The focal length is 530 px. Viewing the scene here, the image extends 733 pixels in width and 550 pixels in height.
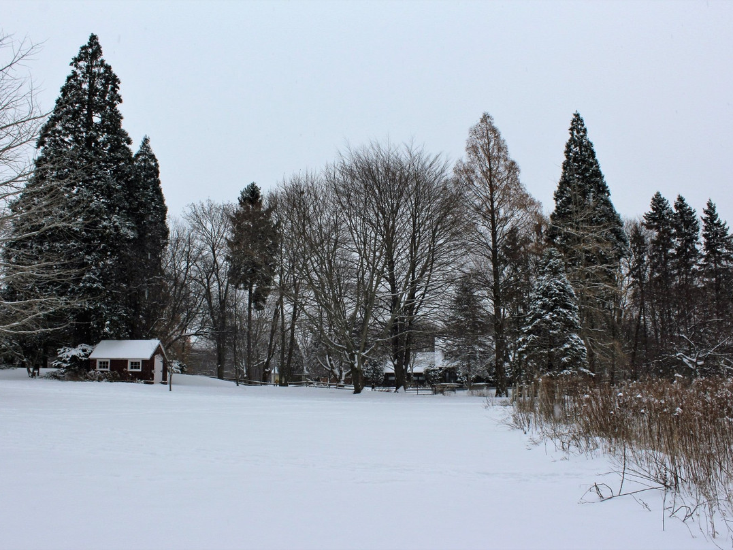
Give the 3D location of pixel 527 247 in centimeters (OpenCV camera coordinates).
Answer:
(846, -145, 2768)

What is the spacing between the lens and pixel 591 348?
23.9 meters

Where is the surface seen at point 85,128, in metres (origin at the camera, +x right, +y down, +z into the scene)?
(-18.86, -9.84, 35.24)

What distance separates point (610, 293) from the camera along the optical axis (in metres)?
25.1

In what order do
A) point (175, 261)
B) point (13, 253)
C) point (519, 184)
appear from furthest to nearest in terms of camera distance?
point (175, 261), point (519, 184), point (13, 253)

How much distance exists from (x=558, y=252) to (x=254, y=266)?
74.8 ft

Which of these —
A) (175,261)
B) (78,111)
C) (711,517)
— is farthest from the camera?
(175,261)

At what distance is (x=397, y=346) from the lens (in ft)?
99.4

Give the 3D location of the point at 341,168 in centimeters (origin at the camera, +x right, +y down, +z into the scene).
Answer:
(-138, -585, 2883)

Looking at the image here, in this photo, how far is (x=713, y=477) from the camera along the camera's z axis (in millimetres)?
5338

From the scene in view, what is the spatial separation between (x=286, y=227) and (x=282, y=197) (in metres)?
1.77

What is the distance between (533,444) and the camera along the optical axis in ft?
29.0

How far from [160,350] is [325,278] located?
17.3 m

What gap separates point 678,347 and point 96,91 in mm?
39034

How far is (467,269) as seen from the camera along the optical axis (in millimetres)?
28034

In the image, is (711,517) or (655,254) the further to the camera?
(655,254)

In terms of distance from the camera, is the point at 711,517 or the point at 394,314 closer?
the point at 711,517

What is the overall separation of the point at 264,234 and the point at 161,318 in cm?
1432

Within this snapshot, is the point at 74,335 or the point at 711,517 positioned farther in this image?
the point at 74,335

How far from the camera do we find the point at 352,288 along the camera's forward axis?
29.1 m

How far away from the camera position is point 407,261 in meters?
28.5

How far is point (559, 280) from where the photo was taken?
71.2 ft

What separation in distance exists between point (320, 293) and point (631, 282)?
798 inches
